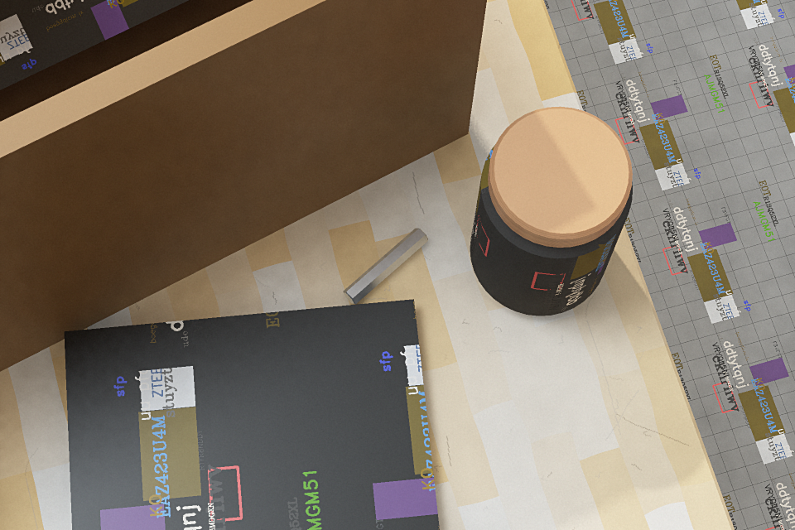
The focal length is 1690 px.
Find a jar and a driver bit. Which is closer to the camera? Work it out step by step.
Jar: at (550, 210), depth ≈ 75.9 cm
Driver bit: at (385, 266), depth ≈ 86.0 cm
Depths: 75.9 < 86.0
Closer: jar
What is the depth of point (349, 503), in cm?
81.6
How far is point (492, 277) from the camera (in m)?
0.834
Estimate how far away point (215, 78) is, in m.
0.683
